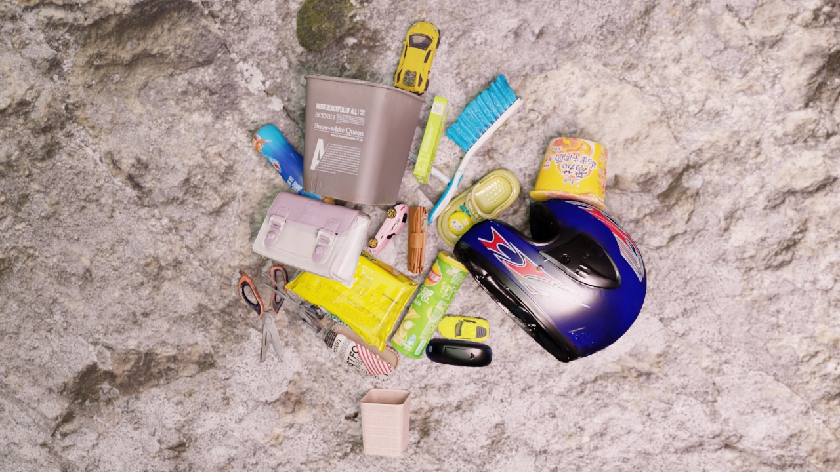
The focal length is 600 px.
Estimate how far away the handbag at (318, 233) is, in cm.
117.7
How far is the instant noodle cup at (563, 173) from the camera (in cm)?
111.1
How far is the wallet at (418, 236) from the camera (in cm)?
118.4
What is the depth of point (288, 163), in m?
1.22
